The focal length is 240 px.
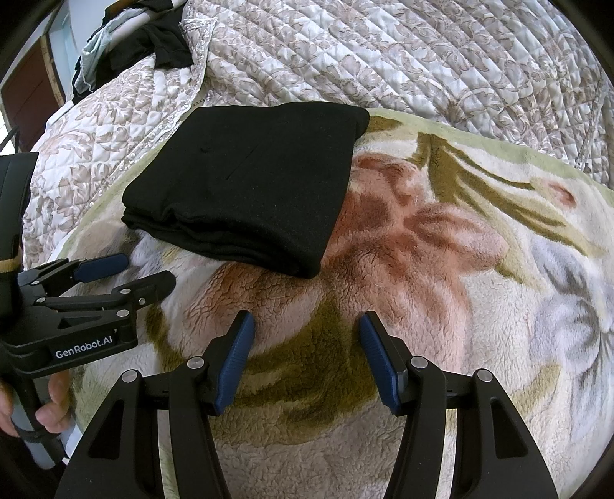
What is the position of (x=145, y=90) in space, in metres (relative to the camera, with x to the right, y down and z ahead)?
(-0.298, -0.312, 0.278)

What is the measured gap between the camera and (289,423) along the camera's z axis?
9.0 centimetres

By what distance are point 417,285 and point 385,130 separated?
0.193 meters

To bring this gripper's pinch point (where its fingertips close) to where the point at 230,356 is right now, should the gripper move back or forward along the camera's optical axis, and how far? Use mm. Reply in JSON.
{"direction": "back", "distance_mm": 47}

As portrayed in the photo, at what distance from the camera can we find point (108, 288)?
0.152m

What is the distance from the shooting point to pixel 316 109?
0.651 ft

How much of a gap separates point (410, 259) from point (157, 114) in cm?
47.5

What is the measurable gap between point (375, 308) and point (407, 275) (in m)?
0.031

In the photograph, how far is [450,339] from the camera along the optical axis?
0.108 m

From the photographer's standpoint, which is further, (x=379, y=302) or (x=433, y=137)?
(x=433, y=137)

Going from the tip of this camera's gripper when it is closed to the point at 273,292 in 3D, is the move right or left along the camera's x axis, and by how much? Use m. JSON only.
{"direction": "left", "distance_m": 0.019}

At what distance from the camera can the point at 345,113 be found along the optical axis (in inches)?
7.33

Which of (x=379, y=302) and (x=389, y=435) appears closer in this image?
(x=389, y=435)

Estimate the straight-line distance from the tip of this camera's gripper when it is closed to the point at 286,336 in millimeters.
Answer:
17

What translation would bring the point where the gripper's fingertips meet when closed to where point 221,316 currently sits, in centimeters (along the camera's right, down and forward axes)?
(-5.0, -0.2, 0.1)

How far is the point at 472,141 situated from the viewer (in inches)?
9.36

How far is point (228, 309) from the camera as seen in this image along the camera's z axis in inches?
5.21

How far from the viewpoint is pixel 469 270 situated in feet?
0.432

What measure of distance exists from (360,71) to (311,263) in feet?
1.148

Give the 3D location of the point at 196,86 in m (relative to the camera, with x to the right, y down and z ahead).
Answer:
(-0.224, -0.350, 0.352)

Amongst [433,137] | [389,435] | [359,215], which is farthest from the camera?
[433,137]

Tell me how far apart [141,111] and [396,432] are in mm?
525

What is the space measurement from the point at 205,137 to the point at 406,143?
218 mm

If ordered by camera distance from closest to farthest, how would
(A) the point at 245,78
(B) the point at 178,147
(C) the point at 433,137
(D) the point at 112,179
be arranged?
(B) the point at 178,147, (C) the point at 433,137, (D) the point at 112,179, (A) the point at 245,78

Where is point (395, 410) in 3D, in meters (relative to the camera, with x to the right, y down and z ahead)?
(0.030, 0.051, 0.062)

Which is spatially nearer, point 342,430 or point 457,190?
point 342,430

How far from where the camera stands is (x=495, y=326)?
0.104 metres
